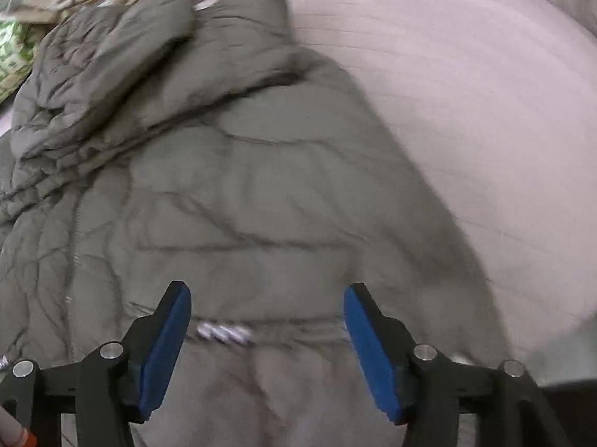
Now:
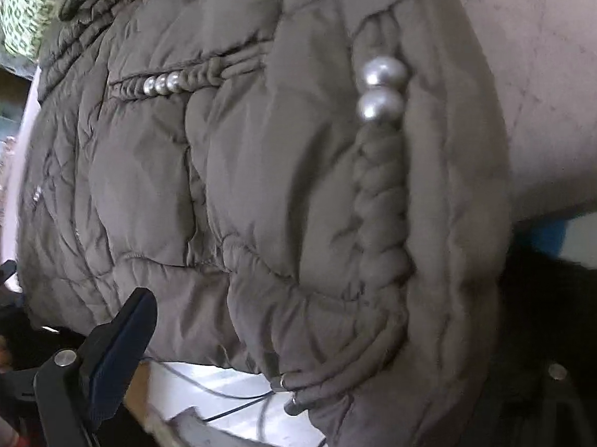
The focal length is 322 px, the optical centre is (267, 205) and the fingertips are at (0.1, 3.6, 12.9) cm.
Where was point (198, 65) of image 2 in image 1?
[269, 326]
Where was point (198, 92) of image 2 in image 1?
[269, 348]
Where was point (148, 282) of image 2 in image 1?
out of view
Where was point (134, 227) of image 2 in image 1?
out of view
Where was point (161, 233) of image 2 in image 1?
out of view
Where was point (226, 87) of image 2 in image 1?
[302, 352]
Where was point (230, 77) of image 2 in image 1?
[305, 344]
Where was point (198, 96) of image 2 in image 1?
[272, 352]
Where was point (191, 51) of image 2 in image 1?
[262, 312]
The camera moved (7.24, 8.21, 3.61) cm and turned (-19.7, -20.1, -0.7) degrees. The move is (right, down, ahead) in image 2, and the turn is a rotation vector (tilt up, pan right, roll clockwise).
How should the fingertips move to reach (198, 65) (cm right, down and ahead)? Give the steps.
Match in image 1: (269, 326)
Lens distortion: too large to triangulate
Depth ≈ 13.4 cm
Right of the camera ≈ -3.1 cm
Down from the camera ≈ -6.3 cm
From the fingertips = (right, down, depth) - fingertips = (-3.1, -6.3, 13.4) - (0.1, 3.6, 12.9) = (-3.2, -9.9, 0.5) cm
Between the fingers? no
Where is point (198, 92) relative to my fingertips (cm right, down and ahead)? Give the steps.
Match in image 1: (269, 348)
Lens distortion: too large to triangulate
Depth ≈ 13.3 cm
Right of the camera ≈ -3.0 cm
Down from the camera ≈ -5.0 cm
From the fingertips = (right, down, depth) - fingertips = (-3.0, -5.0, 13.3) - (0.1, 3.6, 12.9) = (-3.1, -8.6, 0.4) cm
Between the fingers? no
